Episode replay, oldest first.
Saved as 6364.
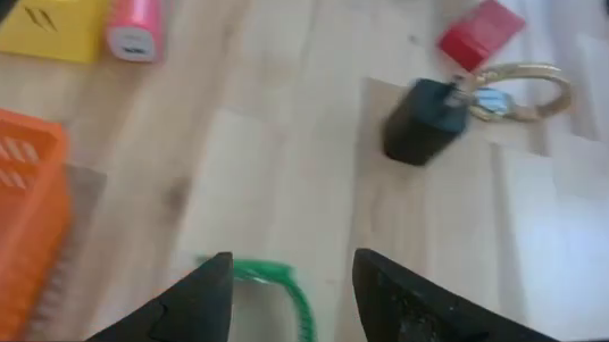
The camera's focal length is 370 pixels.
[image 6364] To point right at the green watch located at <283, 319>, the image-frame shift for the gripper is down.
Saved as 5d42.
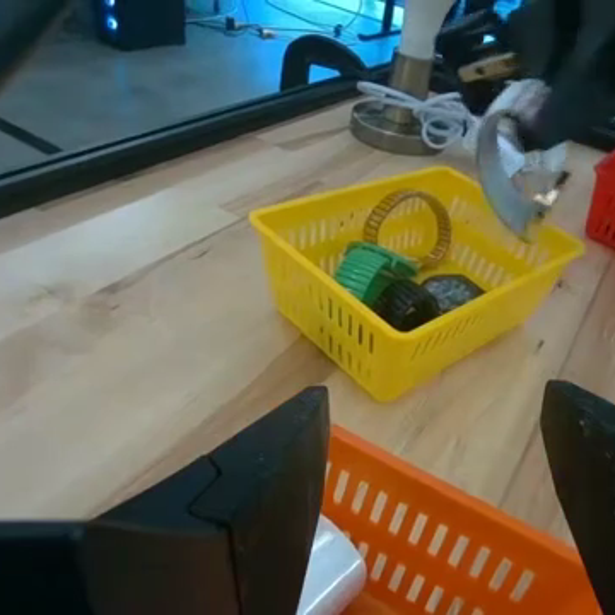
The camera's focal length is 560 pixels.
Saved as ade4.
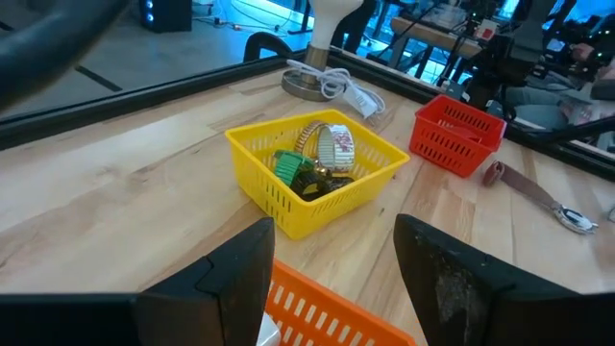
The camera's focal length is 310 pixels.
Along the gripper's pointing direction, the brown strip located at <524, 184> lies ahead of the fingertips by 0.307 meters.
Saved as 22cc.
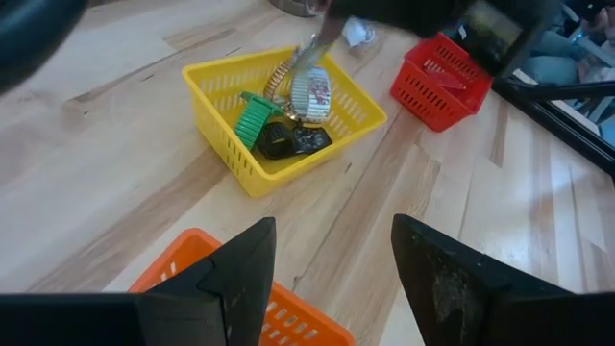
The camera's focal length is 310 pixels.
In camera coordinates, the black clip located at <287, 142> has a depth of 0.274 meters.
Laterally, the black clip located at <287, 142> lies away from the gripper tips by 0.030 meters to the left.
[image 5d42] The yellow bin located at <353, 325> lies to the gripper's left.
